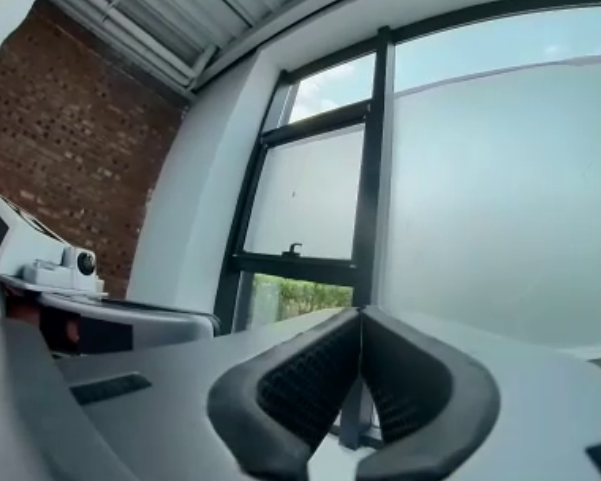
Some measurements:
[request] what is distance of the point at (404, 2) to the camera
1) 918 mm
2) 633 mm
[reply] 1) 918 mm
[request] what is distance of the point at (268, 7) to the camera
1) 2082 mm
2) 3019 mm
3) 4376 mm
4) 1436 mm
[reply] 4) 1436 mm
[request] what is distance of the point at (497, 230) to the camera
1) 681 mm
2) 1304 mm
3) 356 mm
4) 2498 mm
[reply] 1) 681 mm
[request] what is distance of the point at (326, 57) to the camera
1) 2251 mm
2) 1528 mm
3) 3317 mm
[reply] 2) 1528 mm
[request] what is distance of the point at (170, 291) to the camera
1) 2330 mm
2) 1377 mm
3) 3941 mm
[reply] 2) 1377 mm
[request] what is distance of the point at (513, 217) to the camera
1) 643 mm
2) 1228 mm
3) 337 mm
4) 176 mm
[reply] 1) 643 mm
